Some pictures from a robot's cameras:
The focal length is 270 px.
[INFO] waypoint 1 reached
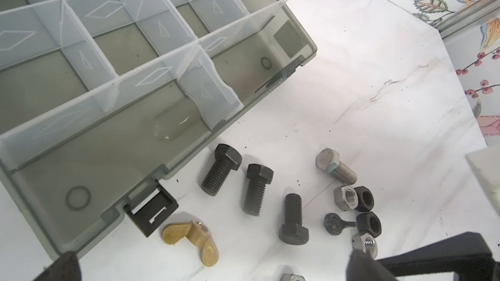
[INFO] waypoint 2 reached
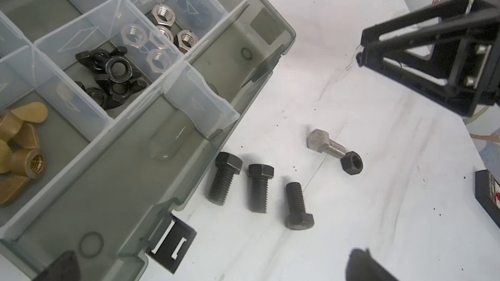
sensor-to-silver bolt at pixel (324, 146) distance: 31.3 centimeters
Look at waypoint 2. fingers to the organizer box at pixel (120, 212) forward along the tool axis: 8.8 centimeters
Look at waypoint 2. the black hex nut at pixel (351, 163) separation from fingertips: 29.0 centimeters
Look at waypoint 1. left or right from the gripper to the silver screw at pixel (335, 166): right
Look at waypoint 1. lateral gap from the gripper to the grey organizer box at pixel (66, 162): left: 10.4 centimeters
